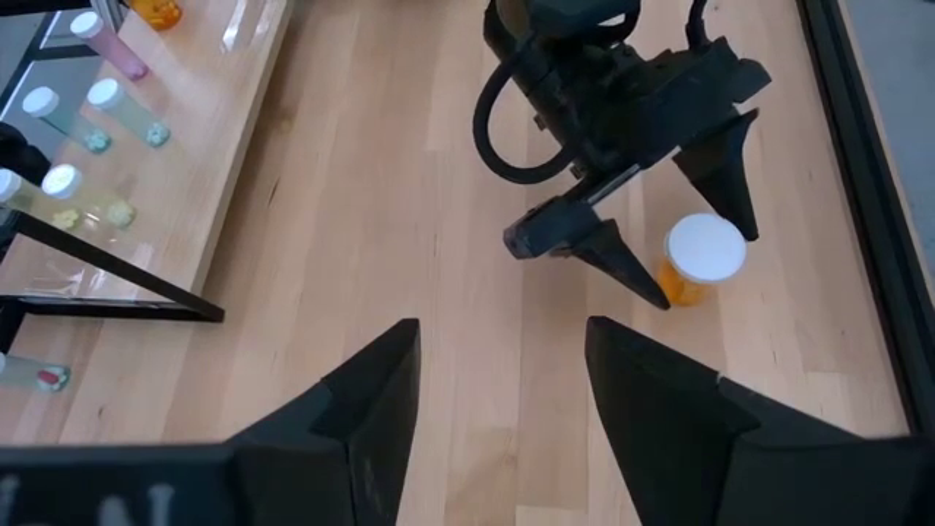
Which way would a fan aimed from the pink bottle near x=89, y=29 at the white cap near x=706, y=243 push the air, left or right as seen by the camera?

Right.

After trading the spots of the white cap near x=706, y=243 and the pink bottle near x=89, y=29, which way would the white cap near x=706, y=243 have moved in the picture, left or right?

Left.

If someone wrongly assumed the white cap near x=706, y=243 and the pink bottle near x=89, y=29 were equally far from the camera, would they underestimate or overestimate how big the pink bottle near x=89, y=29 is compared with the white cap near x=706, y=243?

Underestimate.

